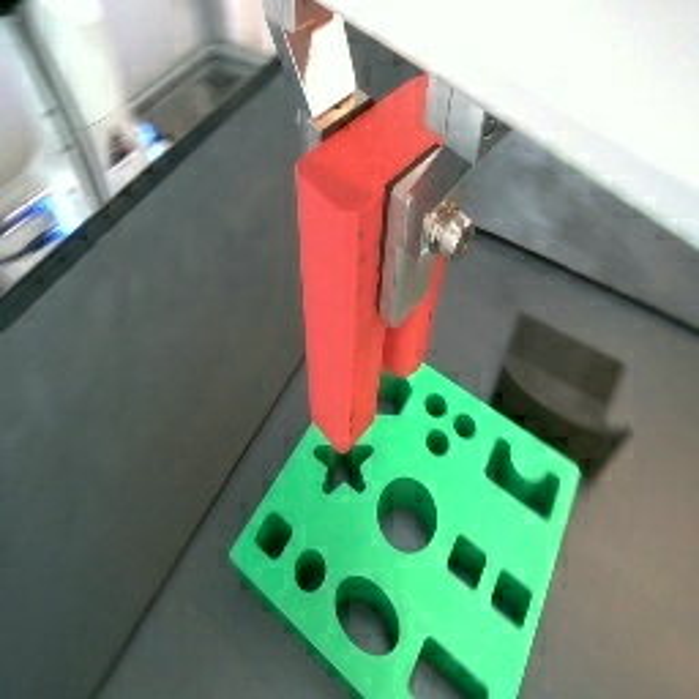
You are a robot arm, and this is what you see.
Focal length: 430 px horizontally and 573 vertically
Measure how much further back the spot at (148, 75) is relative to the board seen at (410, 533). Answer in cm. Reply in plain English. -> My estimate is 52.6 cm.
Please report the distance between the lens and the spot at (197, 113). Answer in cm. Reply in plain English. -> Looks like 93.6 cm.
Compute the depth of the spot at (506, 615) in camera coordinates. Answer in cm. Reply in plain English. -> About 36.8 cm from the camera.
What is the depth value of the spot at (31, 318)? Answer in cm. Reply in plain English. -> Approximately 34.3 cm.
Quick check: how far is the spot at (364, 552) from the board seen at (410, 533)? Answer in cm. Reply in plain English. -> Best guess: 7.3 cm.
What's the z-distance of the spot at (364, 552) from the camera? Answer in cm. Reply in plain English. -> I'd estimate 36.2 cm.
